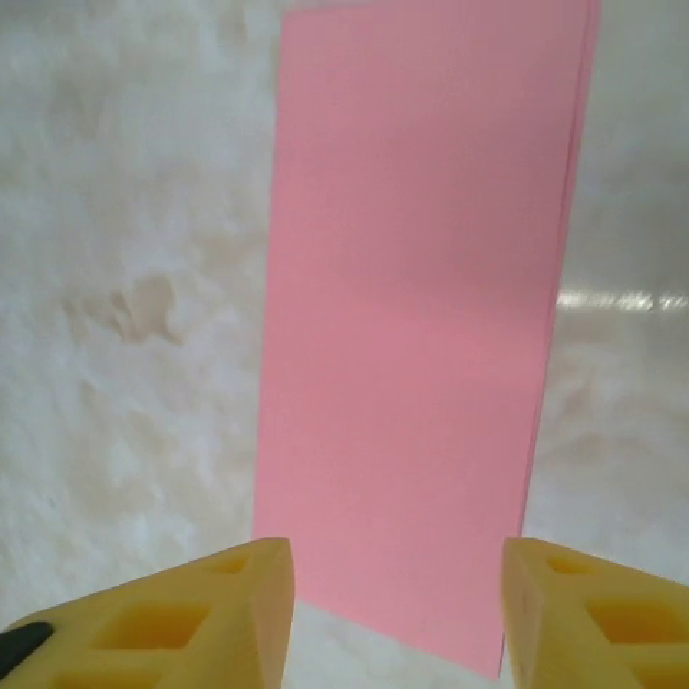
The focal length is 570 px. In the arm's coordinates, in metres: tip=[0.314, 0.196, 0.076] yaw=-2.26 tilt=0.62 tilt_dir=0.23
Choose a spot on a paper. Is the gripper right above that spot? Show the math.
Paper: pixel (416, 332)
Where the gripper would land: (521, 460)
Error right in the picture ≈ -0.031 m
Error up in the picture ≈ 0.034 m
Picture right, in the arm's axes = (cos(yaw), sin(yaw)) = (cos(-2.26), sin(-2.26)) = (-0.636, -0.772)
Picture up, in the arm's axes = (-sin(yaw), cos(yaw)) = (0.772, -0.636)
Move = error right × picture right + error up × picture up = -0.031 × (-0.636, -0.772) + 0.034 × (0.772, -0.636) = (0.046, 0.002) m
Target = tip + move = (0.314, 0.196) + (0.046, 0.002) = (0.360, 0.198) m
Length of the move = √(0.046² + 0.002²) = 0.046 m
Lined up (within 0.02 m)? 0.046 ≥ 0.02, so no
